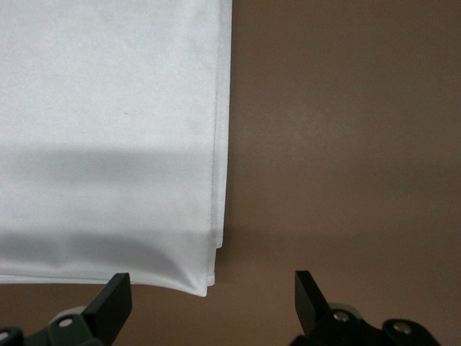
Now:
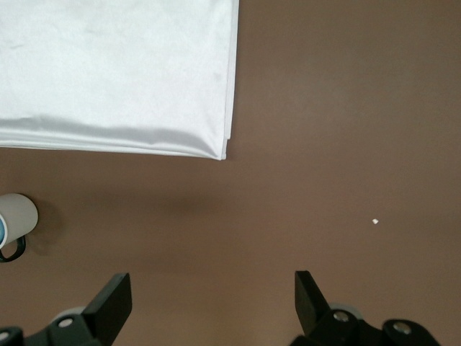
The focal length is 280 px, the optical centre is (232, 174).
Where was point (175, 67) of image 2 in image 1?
[104, 109]
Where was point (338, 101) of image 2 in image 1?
[429, 168]
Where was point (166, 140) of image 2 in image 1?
[89, 259]
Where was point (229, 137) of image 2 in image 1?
[220, 244]
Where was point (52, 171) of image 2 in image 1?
out of view
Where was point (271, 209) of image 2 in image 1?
out of view
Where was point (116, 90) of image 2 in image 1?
out of view
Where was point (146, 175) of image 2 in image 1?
hidden
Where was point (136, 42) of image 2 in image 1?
[17, 56]
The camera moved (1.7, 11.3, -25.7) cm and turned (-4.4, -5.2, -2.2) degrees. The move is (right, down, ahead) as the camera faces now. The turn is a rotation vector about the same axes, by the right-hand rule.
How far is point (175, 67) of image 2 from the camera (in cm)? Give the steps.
Same point in image 1: (104, 109)
Lens distortion: small
Without the rotation = (104, 109) rotated by (4.4, 5.2, 2.2) degrees = (134, 84)
Shift in x = 134 − 175 = -41 px
Pixels from centre = 134 − 232 = -98 px
Depth = (focal length × move right − pixels from centre × move ahead) ÷ shift = (280 × 1.7 − (-98) × (-25.7)) ÷ (-41) = (476 − 2518.6) ÷ (-41) = -2042.6 ÷ (-41) = 49.8 cm
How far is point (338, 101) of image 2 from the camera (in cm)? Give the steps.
Same point in image 1: (429, 168)
Lens distortion: small
Without the rotation = (429, 168) rotated by (4.4, 5.2, 2.2) degrees = (471, 154)
Shift in x = 471 − 338 = 133 px
Pixels from centre = 471 − 232 = 239 px
Depth = (focal length × move right − pixels from centre × move ahead) ÷ shift = (280 × 1.7 − 239 × (-25.7)) ÷ 133 = (476 − (-6142.3)) ÷ 133 = 6618.3 ÷ 133 = 49.8 cm
